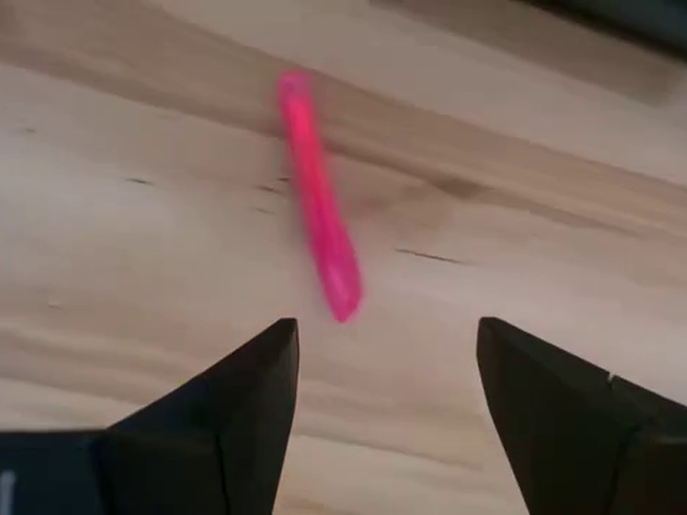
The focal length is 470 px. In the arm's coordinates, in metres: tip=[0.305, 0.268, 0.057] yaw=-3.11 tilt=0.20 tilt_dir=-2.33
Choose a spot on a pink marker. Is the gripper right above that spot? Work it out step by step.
Pink marker: at (328, 238)
Going straight down, the gripper lands at: (353, 277)
Gap right in the picture ≈ -0.009 m
Gap up in the picture ≈ 0.015 m
Picture right, in the arm's axes = (cos(yaw), sin(yaw)) = (cos(-3.11), sin(-3.11)) = (-1.000, -0.032)
Picture up, in the arm's axes = (-sin(yaw), cos(yaw)) = (0.032, -1.000)
Move = gap right * picture right + gap up * picture up = -0.009 * (-1.000, -0.032) + 0.015 * (0.032, -1.000) = (0.009, -0.015) m
Target = tip + move = (0.305, 0.268) + (0.009, -0.015) = (0.314, 0.253) m
Distance to move = sqrt(0.009^2 + (-0.015)^2) = 0.017 m
Lined up (within 0.02 m)? 0.017 < 0.02, so yes
